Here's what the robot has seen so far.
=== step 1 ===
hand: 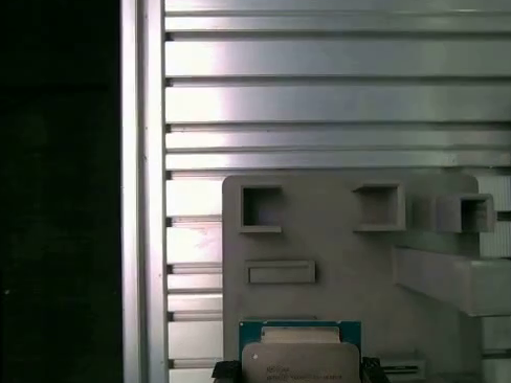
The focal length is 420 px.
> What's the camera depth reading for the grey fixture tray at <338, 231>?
13.6 inches
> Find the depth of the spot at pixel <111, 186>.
47.4 inches
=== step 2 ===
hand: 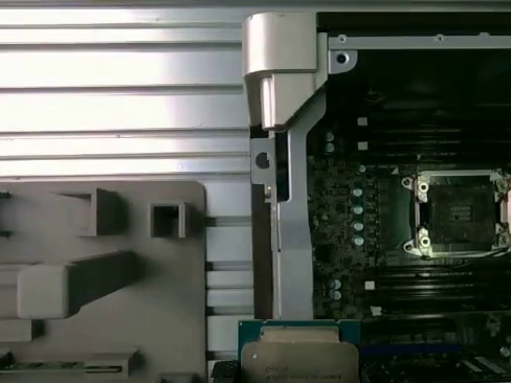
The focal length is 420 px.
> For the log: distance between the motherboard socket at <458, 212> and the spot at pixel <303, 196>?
7.9 inches
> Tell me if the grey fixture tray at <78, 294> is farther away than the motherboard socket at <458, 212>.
Nope
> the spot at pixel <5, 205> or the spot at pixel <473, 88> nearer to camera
The spot at pixel <473, 88>
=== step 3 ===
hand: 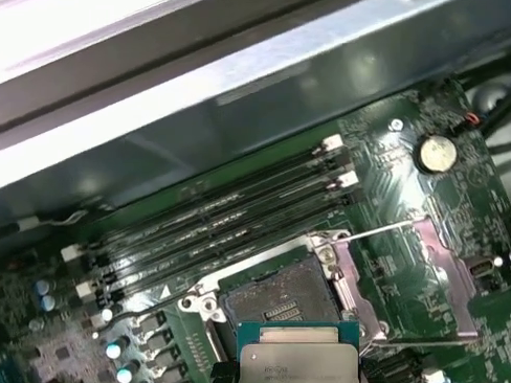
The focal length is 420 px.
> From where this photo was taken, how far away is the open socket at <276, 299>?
8.9 inches
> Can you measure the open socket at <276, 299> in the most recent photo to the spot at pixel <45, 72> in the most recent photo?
6.8 inches
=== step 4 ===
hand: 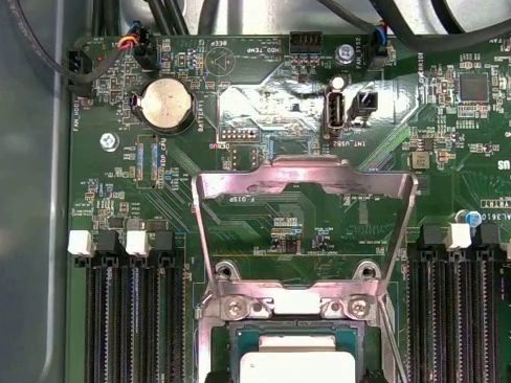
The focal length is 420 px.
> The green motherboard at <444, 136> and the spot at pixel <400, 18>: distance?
2.0 inches
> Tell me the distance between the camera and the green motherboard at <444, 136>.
6.4 inches
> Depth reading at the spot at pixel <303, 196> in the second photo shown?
8.6 inches
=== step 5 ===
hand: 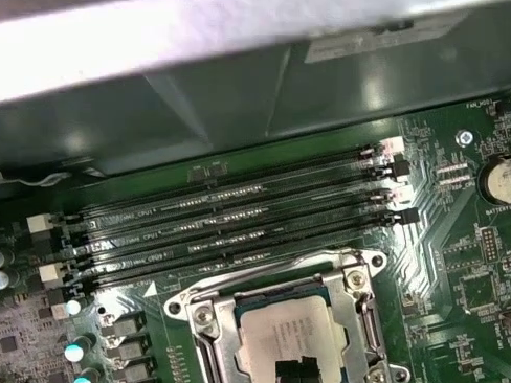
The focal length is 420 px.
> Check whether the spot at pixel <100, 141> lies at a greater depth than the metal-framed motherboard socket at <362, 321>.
Nope
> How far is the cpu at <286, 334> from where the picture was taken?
7.0 inches
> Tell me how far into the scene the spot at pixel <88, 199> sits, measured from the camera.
7.3 inches
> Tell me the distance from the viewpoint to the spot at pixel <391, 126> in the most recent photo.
7.4 inches
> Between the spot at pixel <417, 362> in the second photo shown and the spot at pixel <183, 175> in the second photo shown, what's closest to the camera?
The spot at pixel <417, 362> in the second photo shown
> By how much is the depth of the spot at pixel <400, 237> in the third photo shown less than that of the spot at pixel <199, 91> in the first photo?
5.3 inches
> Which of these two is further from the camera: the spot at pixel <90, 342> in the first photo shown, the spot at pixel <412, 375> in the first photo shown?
The spot at pixel <90, 342> in the first photo shown
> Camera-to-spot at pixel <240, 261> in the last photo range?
7.3 inches
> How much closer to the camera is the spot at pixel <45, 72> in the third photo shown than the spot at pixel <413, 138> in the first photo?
10.8 inches
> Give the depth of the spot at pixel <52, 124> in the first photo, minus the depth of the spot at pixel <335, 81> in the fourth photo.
41.6 inches
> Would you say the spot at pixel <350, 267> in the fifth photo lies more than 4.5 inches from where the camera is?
Yep
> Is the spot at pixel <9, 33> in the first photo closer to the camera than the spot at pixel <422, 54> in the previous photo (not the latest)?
Nope
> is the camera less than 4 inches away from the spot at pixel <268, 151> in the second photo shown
Nope
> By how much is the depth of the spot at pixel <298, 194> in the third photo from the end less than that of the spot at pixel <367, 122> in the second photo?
4.6 inches
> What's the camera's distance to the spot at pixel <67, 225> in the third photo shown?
9.1 inches
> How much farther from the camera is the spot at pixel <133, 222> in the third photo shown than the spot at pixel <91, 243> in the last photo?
1.9 inches
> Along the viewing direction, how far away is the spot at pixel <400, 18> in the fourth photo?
5.5 inches
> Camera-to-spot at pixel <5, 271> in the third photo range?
9.2 inches
